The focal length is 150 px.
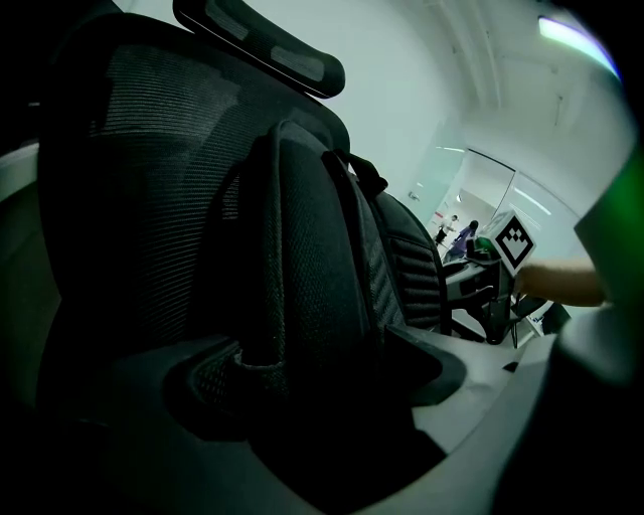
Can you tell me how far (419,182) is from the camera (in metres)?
2.06

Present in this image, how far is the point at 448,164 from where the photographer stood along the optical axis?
1962mm

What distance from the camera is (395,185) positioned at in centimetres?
190.7

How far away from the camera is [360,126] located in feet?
3.84

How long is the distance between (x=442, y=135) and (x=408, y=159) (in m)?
0.94

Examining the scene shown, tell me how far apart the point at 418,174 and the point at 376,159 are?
0.99 meters

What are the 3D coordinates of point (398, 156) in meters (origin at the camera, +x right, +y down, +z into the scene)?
(0.967, -1.293, 1.619)

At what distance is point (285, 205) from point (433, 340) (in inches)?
4.72

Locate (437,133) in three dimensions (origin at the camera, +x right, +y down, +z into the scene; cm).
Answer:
(175.1, -191.2, 161.2)

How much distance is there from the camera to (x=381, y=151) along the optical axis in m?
1.46

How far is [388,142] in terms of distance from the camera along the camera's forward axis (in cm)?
142.7

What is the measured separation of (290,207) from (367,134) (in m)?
1.75

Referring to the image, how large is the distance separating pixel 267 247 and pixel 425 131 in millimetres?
2725

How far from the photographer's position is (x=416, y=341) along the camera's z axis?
0.241 ft

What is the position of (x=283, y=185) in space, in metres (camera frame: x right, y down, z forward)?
(-0.027, -0.048, 0.094)

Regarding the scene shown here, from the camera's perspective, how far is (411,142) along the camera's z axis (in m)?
1.56

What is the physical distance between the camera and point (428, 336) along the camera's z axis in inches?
2.99
